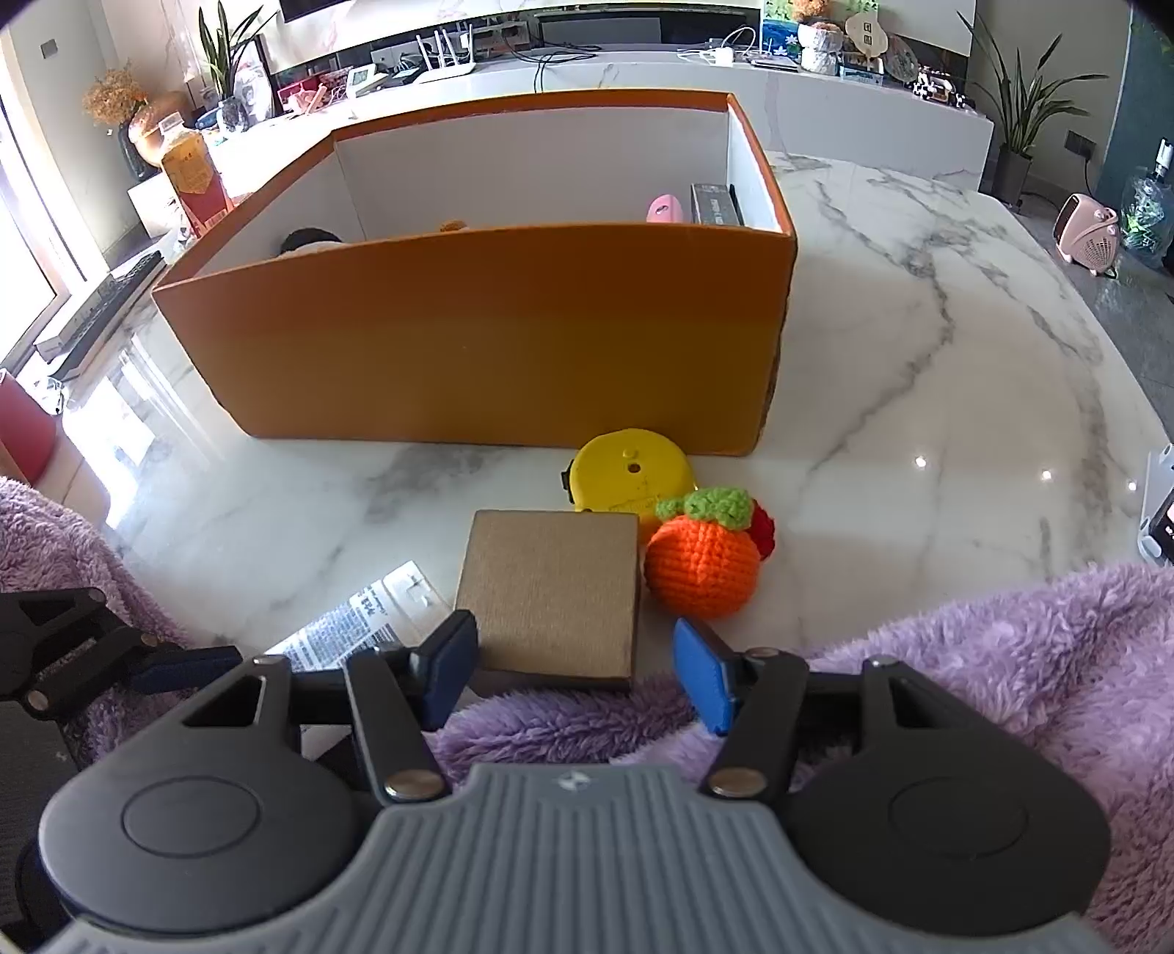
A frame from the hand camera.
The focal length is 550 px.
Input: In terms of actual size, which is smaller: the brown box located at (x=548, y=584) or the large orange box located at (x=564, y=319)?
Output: The brown box.
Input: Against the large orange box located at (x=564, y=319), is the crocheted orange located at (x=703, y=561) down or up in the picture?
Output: Down.
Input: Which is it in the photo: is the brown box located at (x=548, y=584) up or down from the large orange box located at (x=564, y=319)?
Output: Down.
